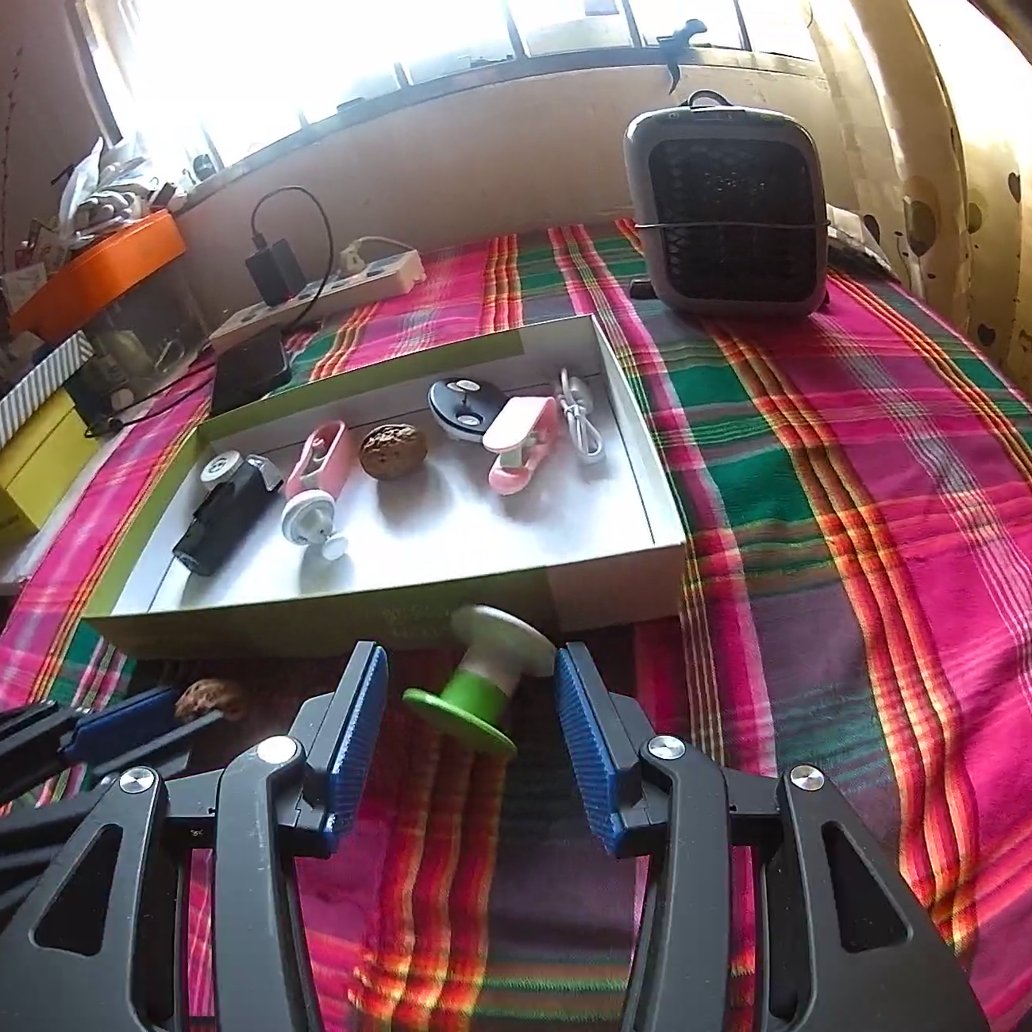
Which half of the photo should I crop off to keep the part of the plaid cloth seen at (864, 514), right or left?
left

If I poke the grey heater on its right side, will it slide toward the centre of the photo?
yes

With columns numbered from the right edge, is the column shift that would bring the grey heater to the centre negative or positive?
positive

